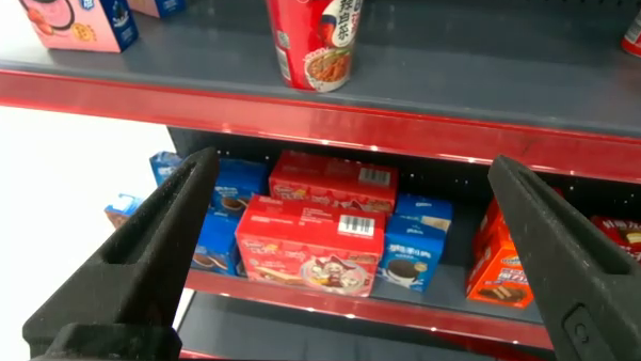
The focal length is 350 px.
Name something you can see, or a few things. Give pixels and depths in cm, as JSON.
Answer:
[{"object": "orange box", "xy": [497, 269], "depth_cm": 56.2}, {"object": "red noodle cup", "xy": [318, 34], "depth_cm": 29.6}]

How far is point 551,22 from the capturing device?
481 millimetres

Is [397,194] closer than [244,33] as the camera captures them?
No

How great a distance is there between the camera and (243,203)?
0.67m

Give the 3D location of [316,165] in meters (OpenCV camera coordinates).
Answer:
(-0.006, -0.029, 0.663)

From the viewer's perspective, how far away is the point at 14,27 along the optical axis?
1.506 ft

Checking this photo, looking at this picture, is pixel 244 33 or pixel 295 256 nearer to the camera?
pixel 244 33

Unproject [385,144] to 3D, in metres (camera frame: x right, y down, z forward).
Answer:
(0.066, -0.036, 0.348)

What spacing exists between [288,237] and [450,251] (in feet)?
1.18

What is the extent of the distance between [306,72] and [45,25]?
0.33 meters

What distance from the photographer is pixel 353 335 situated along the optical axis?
952 mm

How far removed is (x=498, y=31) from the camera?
46.1 cm

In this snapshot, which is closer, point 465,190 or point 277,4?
point 277,4

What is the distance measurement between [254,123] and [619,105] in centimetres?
36.9

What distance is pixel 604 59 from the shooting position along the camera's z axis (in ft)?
1.35

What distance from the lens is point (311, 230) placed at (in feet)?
1.88

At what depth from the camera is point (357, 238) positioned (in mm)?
562

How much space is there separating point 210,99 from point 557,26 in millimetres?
475
